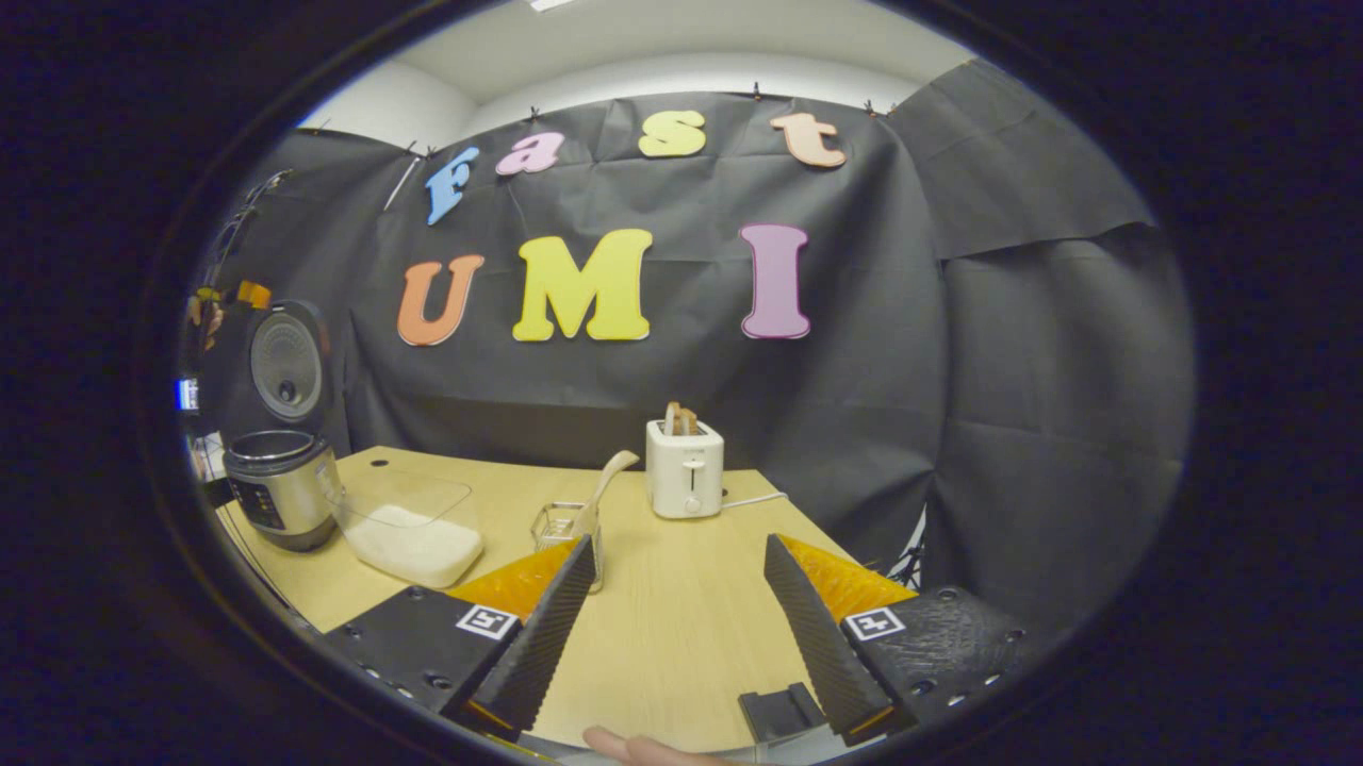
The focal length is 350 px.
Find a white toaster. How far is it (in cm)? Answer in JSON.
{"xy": [684, 459], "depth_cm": 55.2}
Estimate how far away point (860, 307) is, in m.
0.687
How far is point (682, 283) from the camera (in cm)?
73.7
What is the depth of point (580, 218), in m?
0.740
